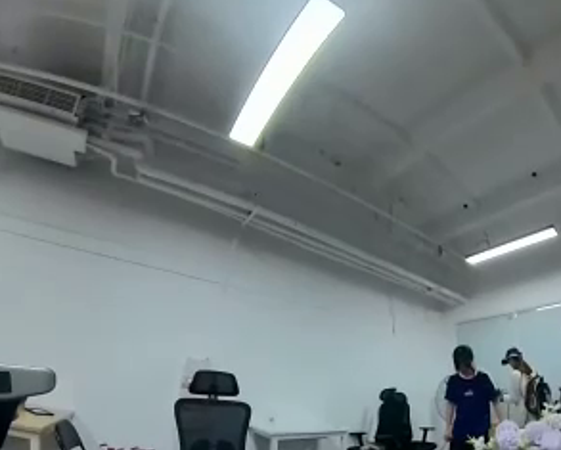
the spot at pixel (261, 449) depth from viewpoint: 2.31m.
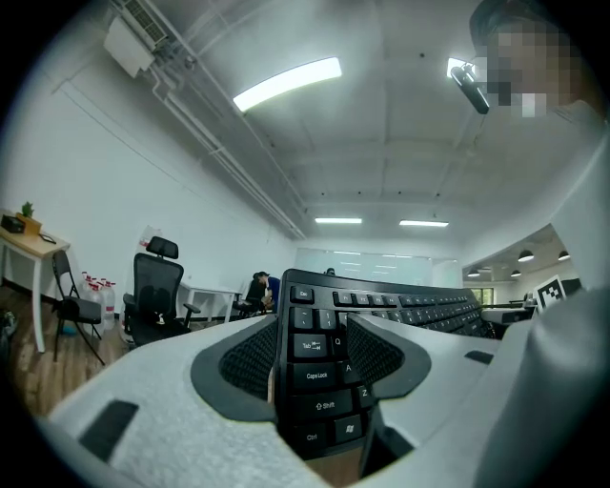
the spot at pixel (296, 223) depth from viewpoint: 4.72m.
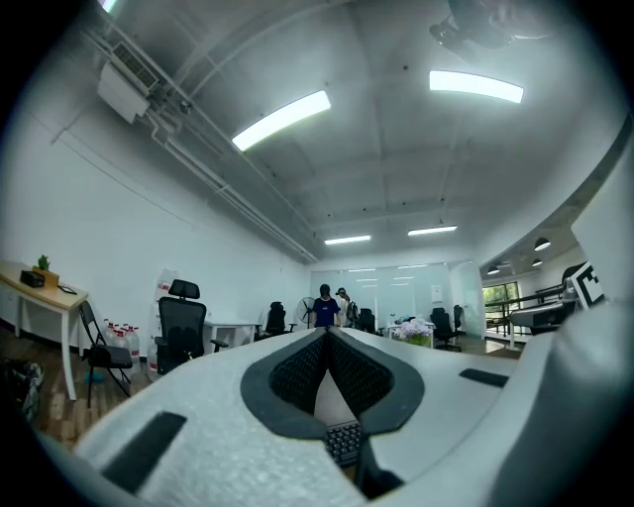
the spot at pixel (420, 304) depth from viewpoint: 3.49m.
